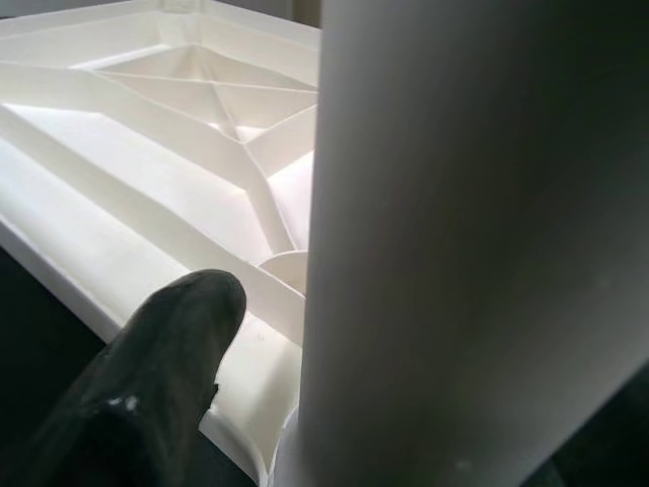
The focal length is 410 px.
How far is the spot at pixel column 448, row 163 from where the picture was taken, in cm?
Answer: 4.8
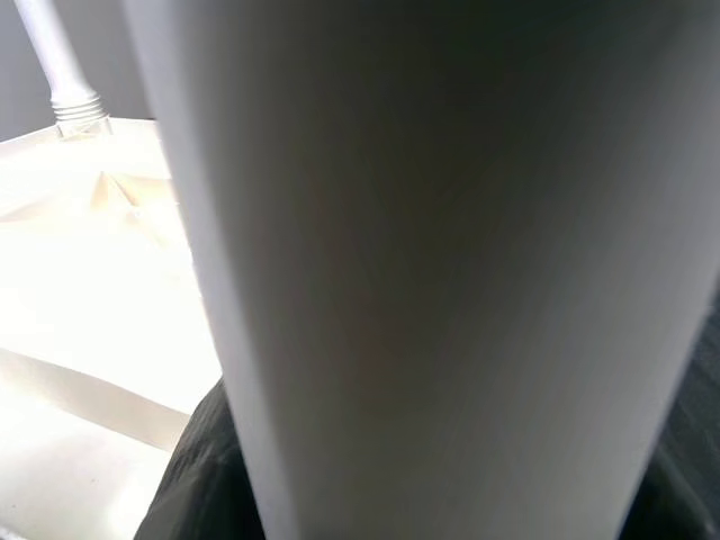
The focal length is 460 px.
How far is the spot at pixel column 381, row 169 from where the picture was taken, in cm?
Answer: 4.5
